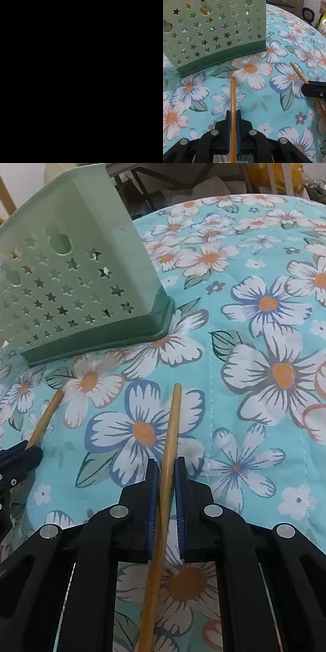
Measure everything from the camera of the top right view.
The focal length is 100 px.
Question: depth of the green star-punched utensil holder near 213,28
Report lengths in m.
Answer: 0.12 m

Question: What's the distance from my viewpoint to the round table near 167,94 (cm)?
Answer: 13 cm

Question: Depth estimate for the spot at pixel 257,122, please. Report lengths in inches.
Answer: 4 in

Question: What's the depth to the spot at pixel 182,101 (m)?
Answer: 0.13 m

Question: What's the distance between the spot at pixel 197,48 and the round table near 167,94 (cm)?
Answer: 9 cm

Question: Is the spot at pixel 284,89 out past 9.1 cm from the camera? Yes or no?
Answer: yes

